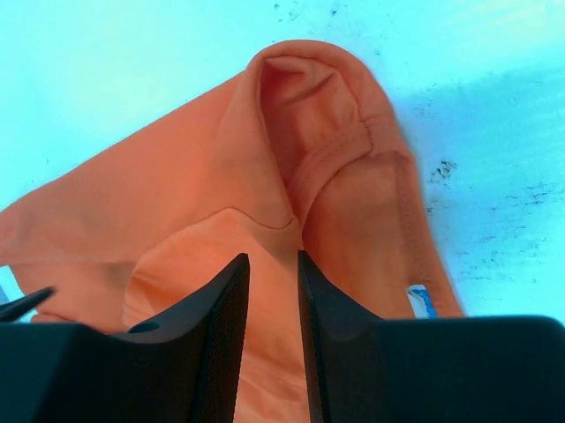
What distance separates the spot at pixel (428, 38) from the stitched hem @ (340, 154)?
Approximately 5.1 cm

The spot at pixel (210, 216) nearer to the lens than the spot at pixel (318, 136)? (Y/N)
N

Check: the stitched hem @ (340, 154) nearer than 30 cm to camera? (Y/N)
Y

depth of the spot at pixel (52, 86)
Approximately 26.2 cm

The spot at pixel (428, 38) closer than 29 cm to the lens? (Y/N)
Y

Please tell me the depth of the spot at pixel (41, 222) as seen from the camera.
Approximately 34.9 cm

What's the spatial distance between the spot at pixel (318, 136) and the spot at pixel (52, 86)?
Approximately 23.1 cm

